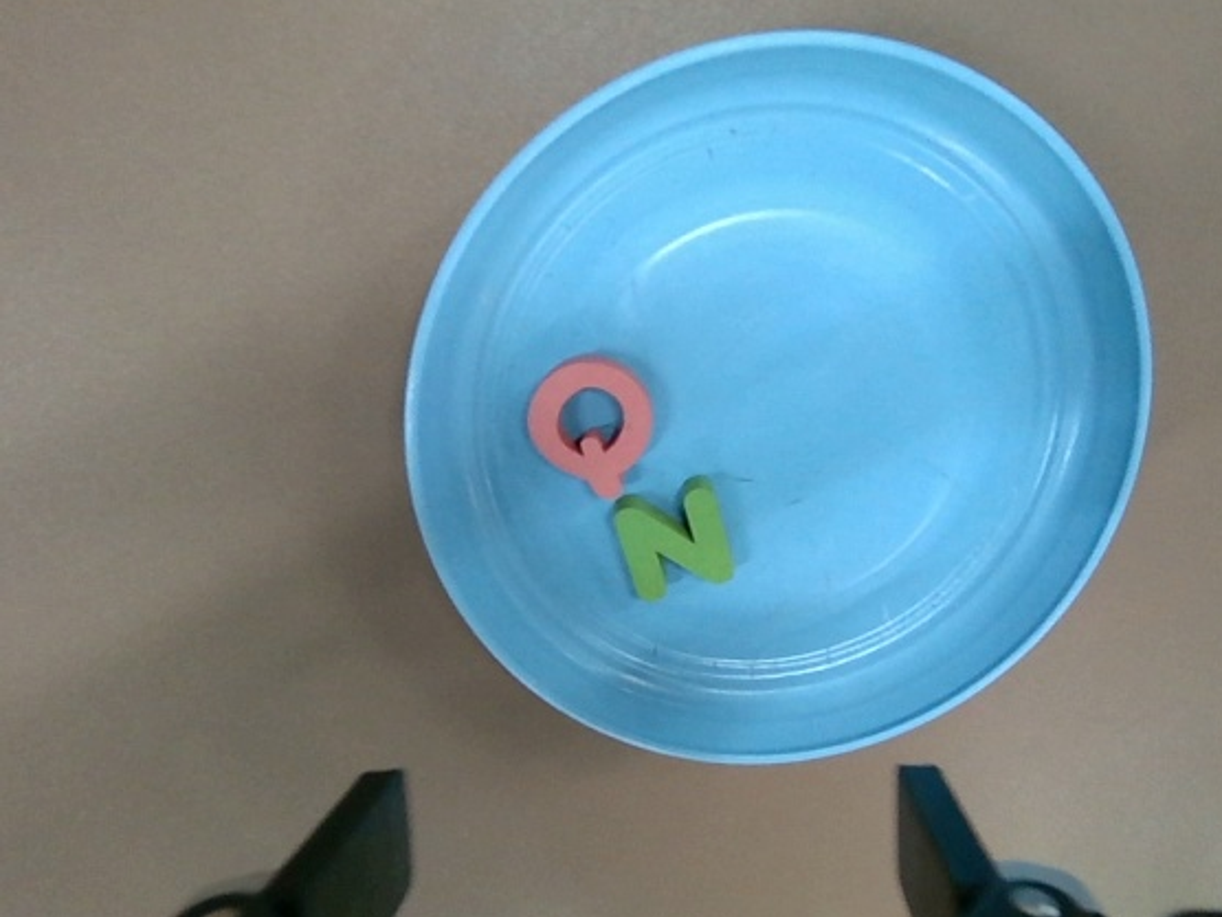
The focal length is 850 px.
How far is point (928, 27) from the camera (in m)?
0.21
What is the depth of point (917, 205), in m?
0.22
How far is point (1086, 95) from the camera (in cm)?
22.5
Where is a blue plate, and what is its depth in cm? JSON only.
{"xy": [880, 341], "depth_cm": 23.3}
